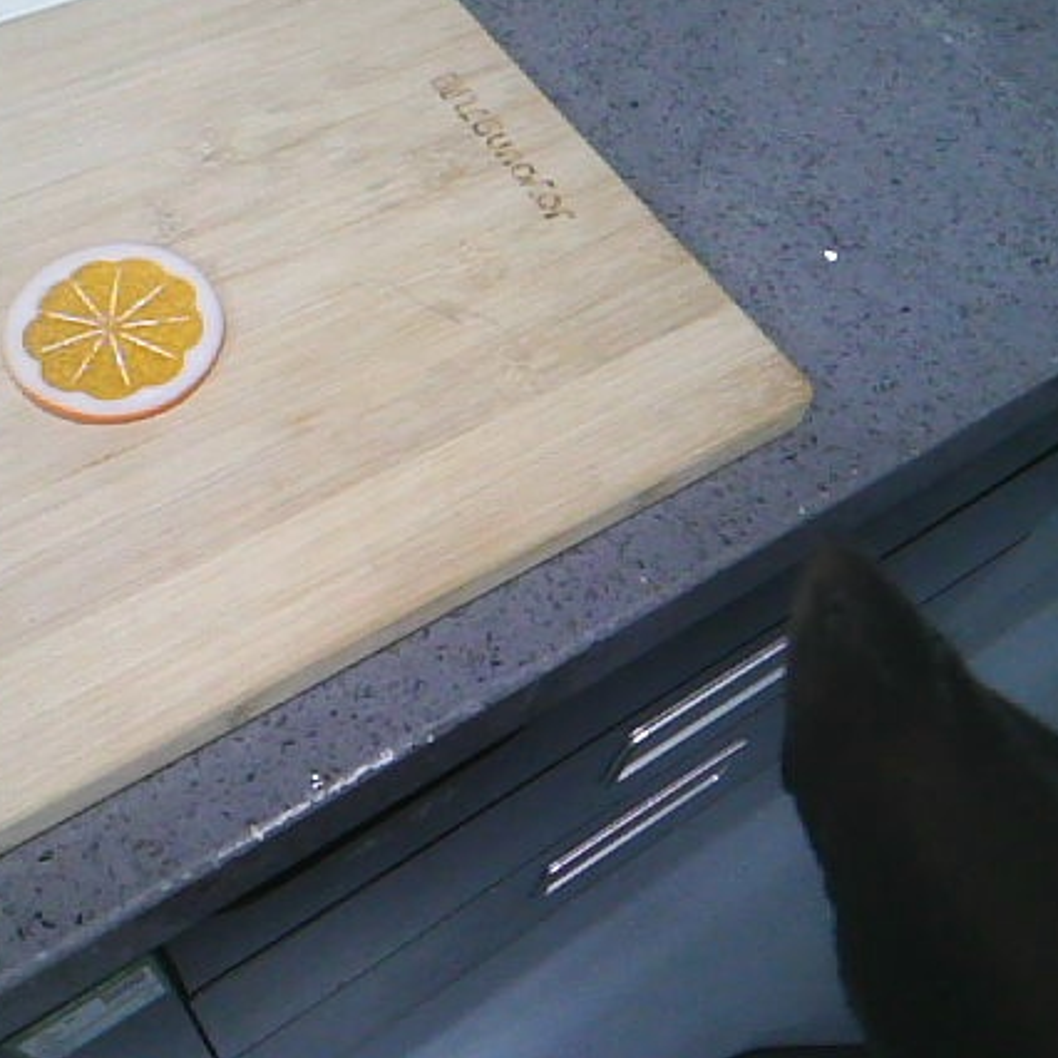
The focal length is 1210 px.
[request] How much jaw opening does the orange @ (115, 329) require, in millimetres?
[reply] Just about 56 millimetres.
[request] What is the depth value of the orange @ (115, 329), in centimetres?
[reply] Its depth is about 33 centimetres.
